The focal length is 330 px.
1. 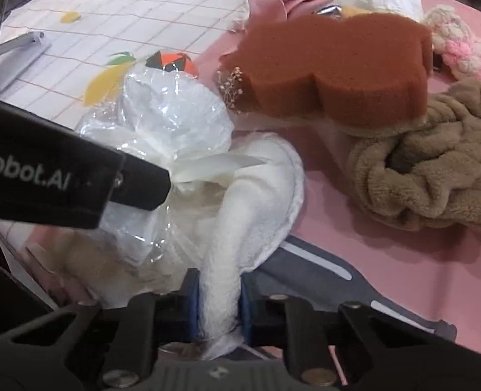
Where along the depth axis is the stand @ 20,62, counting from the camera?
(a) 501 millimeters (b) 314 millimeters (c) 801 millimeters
b

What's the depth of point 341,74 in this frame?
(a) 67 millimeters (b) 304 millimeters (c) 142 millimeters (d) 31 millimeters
c

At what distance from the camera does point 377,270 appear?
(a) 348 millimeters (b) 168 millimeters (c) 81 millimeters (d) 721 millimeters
b

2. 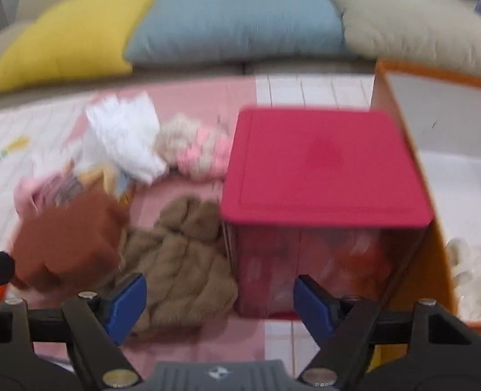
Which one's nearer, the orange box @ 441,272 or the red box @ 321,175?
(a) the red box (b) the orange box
b

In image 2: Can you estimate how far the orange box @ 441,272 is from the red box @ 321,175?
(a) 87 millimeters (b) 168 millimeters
a

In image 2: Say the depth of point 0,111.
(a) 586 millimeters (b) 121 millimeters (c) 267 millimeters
a

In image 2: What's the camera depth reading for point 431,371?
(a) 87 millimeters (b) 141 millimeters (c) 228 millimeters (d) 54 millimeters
d

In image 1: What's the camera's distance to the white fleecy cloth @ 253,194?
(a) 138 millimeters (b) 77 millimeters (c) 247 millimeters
a

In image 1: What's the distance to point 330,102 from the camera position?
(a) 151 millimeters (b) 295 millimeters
a

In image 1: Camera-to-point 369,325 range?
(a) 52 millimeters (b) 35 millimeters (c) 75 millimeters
c

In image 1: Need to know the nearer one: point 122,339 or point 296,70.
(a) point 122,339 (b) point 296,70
a

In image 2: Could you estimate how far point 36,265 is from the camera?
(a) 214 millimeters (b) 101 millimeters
a

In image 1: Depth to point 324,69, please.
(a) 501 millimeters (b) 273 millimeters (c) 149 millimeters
c

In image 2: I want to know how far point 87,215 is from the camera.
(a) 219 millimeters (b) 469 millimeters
a

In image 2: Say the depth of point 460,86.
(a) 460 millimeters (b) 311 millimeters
b

